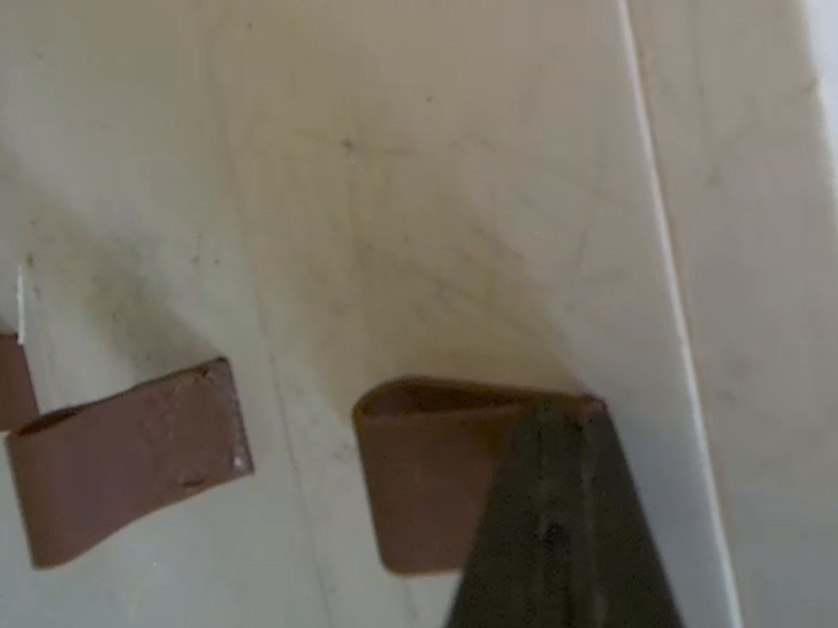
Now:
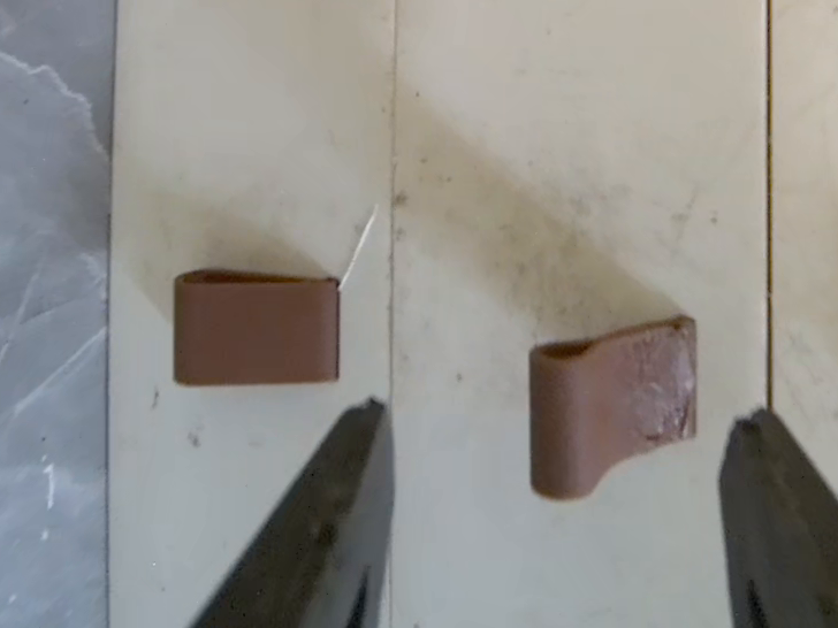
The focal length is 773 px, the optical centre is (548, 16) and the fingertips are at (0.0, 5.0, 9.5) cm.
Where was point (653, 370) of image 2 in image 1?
[179, 419]
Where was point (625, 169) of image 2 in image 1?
[153, 216]
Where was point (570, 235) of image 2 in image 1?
[135, 283]
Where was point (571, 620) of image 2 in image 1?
out of view
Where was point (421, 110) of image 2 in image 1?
[23, 176]
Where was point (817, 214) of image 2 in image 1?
[280, 249]
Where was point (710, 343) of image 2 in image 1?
[244, 382]
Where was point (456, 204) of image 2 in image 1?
[62, 261]
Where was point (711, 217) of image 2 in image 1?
[215, 259]
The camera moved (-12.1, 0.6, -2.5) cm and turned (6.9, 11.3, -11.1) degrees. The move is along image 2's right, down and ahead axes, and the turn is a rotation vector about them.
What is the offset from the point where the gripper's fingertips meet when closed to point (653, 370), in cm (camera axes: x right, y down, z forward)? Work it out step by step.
In image 1: (179, 419)
Lens distortion: small
Corrected for the turn = (179, 419) rotated by (-6.9, -11.3, 11.1) degrees = (-172, 501)
Disparity in x = -172 - 653 = -825 px
Pixels from centre = -172 - 548 = -720 px
Depth = (focal length * move right - pixels from centre * move ahead) / disparity = (773 * (-12.1) - (-720) * (-2.5)) / (-825) = (-9353.3 - 1800) / (-825) = -11153.3 / (-825) = 13.5 cm
Right of the camera ~ 1.9 cm
Down from the camera ~ 5.8 cm
Offset = (right, down, depth) - fingertips = (1.9, 5.8, 13.5) - (0.0, 5.0, 9.5) = (1.9, 0.8, 4.0) cm
Would closing now pinch that exact spot? no
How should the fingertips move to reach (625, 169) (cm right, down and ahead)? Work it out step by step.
In image 1: (153, 216)
Lens distortion: small
Corrected for the turn = (153, 216) rotated by (-6.9, -11.3, 11.1) degrees = (-133, 243)
Disparity in x = -133 - 625 = -758 px
Pixels from centre = -133 - 548 = -681 px
Depth = (focal length * move right - pixels from centre * move ahead) / disparity = (773 * (-12.1) - (-681) * (-2.5)) / (-758) = (-9353.3 - 1702.5) / (-758) = -11055.8 / (-758) = 14.6 cm
Right of the camera ~ 1.5 cm
Down from the camera ~ 2.7 cm
Offset = (right, down, depth) - fingertips = (1.5, 2.7, 14.6) - (0.0, 5.0, 9.5) = (1.5, -2.3, 5.1) cm
Would closing now pinch that exact spot? no
